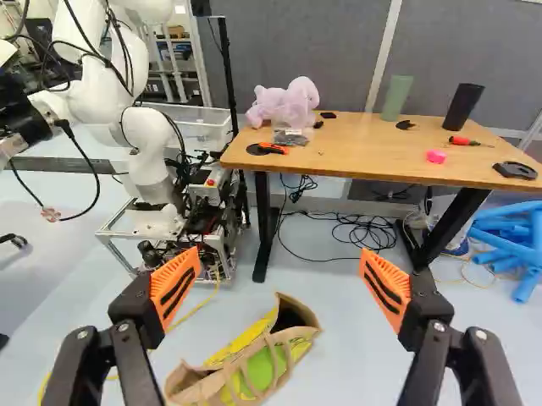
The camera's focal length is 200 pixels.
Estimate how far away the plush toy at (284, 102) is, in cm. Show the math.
True size ≈ 26.4 cm
Opposite edges: (255, 102), (318, 102)
Apparent size = 318 − 255 = 63 px
Distance from the camera = focal length × true size / apparent size = 200 × 26.4 / 63 = 83.8 cm
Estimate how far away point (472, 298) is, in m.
1.020
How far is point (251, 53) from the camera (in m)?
1.003
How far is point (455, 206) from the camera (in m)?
0.884
